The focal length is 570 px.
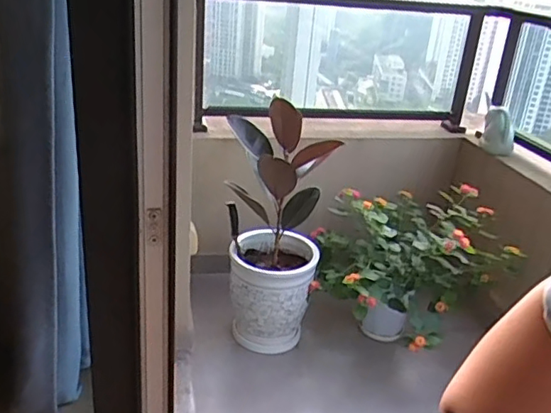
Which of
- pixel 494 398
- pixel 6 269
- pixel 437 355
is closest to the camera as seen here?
pixel 494 398

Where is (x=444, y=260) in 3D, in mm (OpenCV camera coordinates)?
(444, 143, 1499)

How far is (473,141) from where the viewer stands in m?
1.605

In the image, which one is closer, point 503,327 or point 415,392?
point 503,327

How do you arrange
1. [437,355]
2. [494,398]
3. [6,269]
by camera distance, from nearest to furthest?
[494,398] → [6,269] → [437,355]

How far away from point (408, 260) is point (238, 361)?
0.570m

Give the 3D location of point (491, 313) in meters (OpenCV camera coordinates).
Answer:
(0.592, 0.293, 1.563)

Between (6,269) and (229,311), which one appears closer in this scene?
(6,269)

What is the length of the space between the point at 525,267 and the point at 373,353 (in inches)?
19.76

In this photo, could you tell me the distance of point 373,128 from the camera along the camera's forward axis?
5.191 feet

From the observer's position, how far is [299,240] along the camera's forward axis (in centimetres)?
161.9

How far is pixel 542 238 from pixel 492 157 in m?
0.269

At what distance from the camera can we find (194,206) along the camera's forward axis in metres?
1.658

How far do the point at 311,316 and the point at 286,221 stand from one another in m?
0.295

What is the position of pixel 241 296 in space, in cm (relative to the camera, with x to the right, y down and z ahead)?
(-9.5, 25.3, 160.1)

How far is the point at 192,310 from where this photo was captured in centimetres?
167.6

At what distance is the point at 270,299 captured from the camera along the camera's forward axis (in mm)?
1578

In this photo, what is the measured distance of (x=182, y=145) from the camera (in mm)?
1544

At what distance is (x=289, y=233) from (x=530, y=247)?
628 millimetres

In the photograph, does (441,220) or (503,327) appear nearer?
(503,327)

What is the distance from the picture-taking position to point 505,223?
147.0cm

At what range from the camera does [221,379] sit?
5.269 feet

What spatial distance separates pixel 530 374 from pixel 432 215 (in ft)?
4.059
